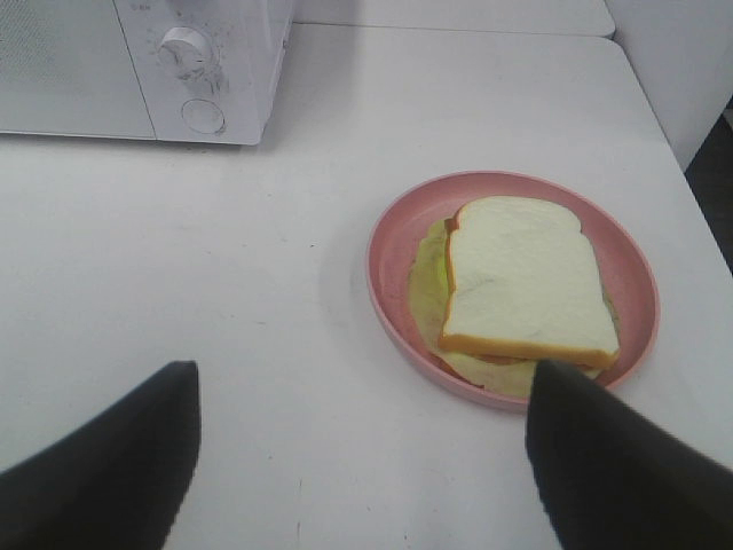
Q: quick check: the sandwich located at [522, 282] left or right of the tool tip
A: right
Q: What lateral offset separates the pink plate located at [383, 258] from the gripper's fingertips in millimeters?
A: 19 mm to the right
Q: What is the projected distance from the fingertips to the sandwich located at [522, 282] along the approach direction in millimeters?
A: 245 mm
